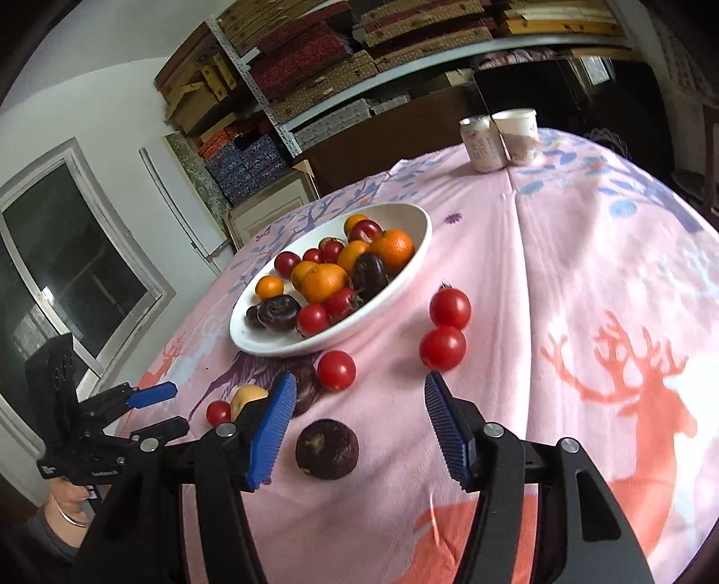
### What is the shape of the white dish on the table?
Oval and shallow

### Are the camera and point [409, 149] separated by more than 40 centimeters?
yep

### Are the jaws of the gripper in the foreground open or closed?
The jaws of the foreground gripper are open.

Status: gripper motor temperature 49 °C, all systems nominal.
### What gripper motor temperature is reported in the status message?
49 °C

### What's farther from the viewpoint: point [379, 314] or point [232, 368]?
Point [232, 368] is deeper.

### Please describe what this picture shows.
The picture shows a gripper over a table with a pink deer-patterned cloth, on which a white dish of assorted fruit stands with more pieces lying nearby, while a second gripper is held by a hand at the left.

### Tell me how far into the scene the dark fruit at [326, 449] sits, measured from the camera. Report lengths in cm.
It's 14.2 centimeters away.

